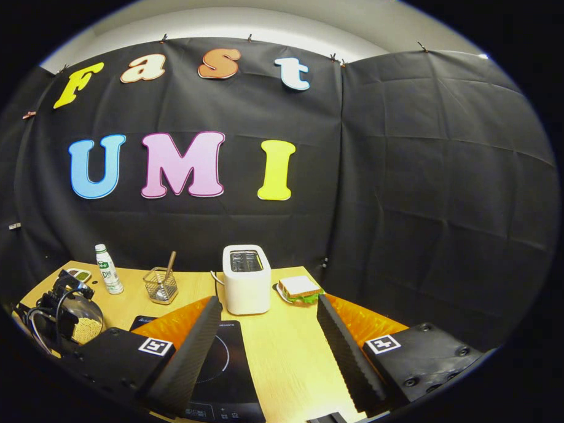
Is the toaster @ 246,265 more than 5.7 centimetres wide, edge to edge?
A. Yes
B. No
A. Yes
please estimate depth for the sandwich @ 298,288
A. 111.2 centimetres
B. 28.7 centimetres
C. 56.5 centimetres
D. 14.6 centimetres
C. 56.5 centimetres
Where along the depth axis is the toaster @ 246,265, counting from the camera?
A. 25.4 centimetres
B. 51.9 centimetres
B. 51.9 centimetres
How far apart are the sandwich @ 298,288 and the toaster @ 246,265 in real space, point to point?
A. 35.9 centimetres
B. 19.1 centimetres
B. 19.1 centimetres
